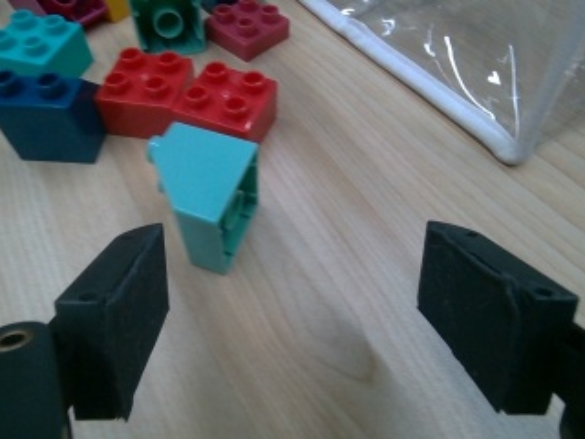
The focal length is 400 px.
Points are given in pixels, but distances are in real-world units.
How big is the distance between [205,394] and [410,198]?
0.327 ft

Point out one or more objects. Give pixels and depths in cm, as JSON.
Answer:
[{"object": "tipped-over turquoise brick", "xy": [209, 192], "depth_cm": 11.1}]

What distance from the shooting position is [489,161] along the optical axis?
167 millimetres

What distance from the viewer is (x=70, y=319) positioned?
0.059 m

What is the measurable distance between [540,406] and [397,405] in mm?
47

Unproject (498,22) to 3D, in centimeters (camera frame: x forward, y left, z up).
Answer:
(22.4, -11.1, 10.7)

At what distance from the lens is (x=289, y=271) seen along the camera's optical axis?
13.3 cm

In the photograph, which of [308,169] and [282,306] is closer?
[282,306]

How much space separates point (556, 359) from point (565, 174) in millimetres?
124

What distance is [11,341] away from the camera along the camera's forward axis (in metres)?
0.058

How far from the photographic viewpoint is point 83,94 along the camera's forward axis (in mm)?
139

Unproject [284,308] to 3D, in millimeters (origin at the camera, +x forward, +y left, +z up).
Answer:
(126, 3, -28)

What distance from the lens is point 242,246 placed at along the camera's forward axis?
0.450 ft

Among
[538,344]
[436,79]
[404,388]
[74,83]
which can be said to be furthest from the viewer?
[436,79]

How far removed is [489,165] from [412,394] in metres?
0.099

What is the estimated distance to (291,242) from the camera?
13.9cm

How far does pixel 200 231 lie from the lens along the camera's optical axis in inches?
4.42
